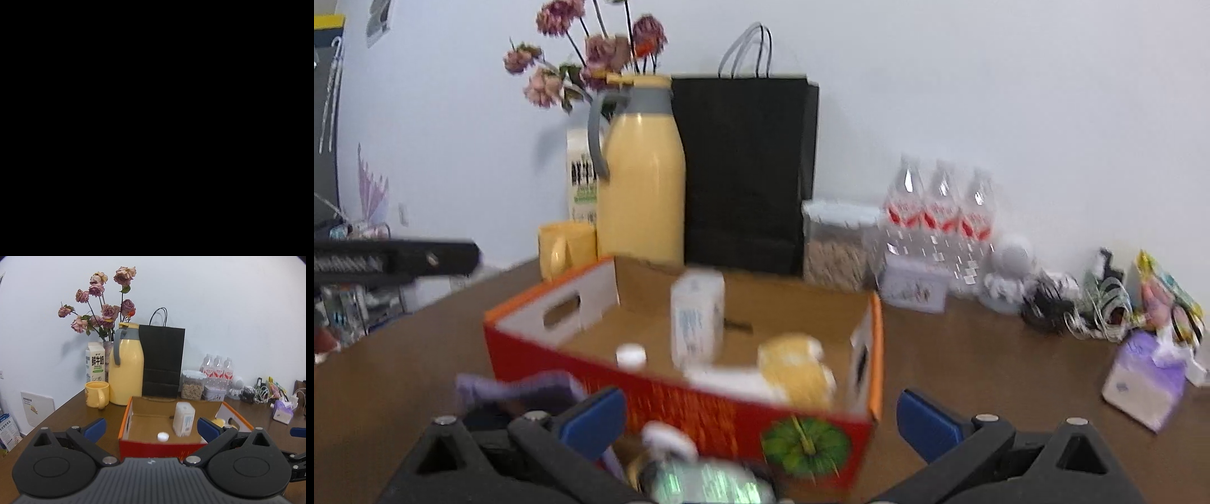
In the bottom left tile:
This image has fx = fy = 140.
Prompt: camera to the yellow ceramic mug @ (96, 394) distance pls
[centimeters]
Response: 48.1 cm

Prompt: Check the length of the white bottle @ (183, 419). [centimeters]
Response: 10.1 cm

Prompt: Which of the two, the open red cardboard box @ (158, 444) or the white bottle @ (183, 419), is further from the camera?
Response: The white bottle

